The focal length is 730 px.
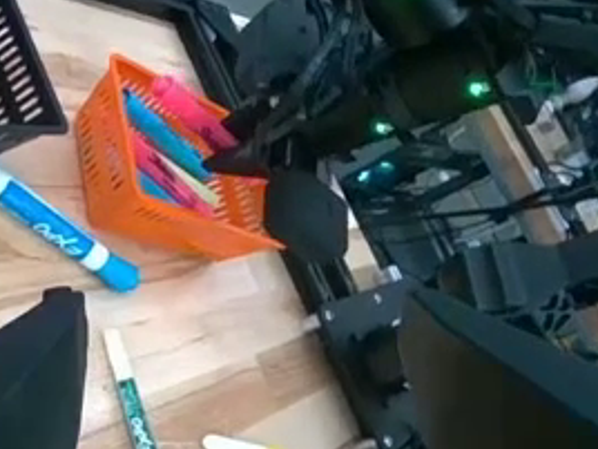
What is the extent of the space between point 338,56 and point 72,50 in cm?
22.7

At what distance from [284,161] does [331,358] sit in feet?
0.725

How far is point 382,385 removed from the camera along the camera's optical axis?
60.1 cm

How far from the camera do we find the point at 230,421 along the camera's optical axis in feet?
1.561

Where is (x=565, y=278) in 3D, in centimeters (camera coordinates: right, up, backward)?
(18.6, -3.7, -55.0)

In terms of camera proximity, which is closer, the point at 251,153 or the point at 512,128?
the point at 251,153

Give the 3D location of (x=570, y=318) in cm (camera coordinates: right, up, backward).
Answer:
(18.9, -6.6, -55.1)

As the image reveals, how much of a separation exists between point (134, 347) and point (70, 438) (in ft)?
1.156

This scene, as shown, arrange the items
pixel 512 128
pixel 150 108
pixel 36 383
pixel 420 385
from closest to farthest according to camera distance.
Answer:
pixel 36 383 < pixel 420 385 < pixel 150 108 < pixel 512 128

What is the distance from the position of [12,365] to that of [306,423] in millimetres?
490

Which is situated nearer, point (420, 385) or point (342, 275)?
point (420, 385)

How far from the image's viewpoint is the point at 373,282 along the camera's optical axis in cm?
75.3

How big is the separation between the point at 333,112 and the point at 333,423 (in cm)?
26.6

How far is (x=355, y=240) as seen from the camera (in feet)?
2.551

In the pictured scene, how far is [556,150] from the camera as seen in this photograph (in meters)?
1.979

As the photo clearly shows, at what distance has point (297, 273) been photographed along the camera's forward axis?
62.9cm

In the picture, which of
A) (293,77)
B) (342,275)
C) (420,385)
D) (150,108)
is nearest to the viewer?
(420,385)

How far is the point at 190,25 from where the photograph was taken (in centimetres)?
67.0

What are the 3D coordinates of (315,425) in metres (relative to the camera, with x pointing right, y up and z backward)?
(0.011, -0.150, -0.556)

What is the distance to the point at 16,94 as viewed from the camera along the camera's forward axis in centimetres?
39.6

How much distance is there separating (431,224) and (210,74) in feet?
7.790

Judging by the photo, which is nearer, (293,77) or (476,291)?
(293,77)

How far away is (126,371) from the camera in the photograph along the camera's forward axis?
0.407 m
